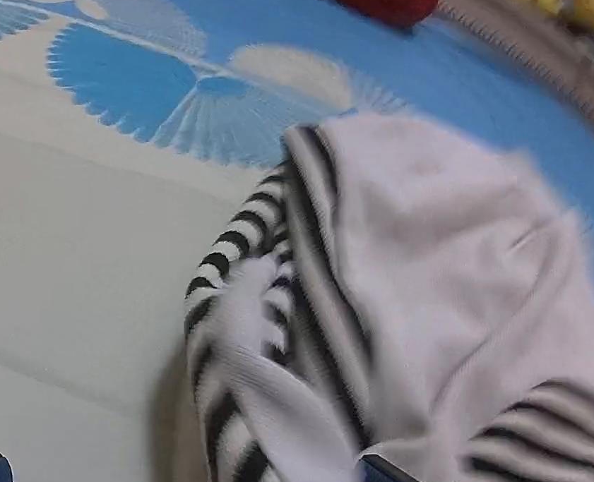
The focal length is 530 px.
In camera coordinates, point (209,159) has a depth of 38 cm.
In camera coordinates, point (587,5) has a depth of 126 cm.
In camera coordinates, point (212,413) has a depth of 16 cm.
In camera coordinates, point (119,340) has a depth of 24 cm.
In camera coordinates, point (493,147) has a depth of 67 cm.
